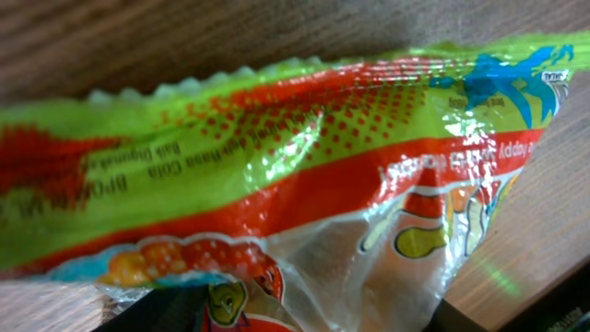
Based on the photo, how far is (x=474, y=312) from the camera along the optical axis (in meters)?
0.22

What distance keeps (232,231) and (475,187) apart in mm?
67

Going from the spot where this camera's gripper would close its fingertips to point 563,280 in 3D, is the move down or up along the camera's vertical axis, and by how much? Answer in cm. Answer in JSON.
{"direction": "down", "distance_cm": 7.1}

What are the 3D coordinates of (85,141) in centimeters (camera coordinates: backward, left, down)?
(-6.6, 4.6, -0.5)

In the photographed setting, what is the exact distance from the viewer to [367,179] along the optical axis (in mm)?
73

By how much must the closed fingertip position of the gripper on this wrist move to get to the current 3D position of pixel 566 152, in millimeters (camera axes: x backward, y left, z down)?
(-63, -147, -41)

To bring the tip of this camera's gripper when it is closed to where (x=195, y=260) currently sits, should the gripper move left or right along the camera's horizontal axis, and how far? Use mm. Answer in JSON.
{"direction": "left", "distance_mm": 23}

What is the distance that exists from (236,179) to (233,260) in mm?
19

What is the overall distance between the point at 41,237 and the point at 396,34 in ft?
0.34

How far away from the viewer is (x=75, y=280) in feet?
0.24

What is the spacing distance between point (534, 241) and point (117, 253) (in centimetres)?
24.4

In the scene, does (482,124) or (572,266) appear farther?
(572,266)

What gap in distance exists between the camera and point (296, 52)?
75 millimetres

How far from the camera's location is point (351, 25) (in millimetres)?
78

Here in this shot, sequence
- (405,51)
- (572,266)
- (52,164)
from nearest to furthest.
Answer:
(52,164), (405,51), (572,266)

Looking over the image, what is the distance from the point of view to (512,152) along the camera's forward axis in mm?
90

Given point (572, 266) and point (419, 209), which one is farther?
point (572, 266)

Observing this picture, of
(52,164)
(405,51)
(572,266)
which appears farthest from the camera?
(572,266)

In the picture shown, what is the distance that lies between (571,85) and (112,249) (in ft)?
0.60

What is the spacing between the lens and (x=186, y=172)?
0.07 m

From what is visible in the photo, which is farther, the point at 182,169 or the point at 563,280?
the point at 563,280

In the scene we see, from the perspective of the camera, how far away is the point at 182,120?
7.1 cm

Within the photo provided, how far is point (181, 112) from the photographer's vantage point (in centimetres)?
7.0

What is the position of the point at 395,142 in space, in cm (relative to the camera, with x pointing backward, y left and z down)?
(-7.6, -2.6, -0.6)

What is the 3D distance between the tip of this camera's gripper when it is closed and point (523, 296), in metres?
0.26

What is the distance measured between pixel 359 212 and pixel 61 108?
6.9 cm

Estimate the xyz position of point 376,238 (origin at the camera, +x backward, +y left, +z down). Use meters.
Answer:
(-0.071, -0.020, 0.017)
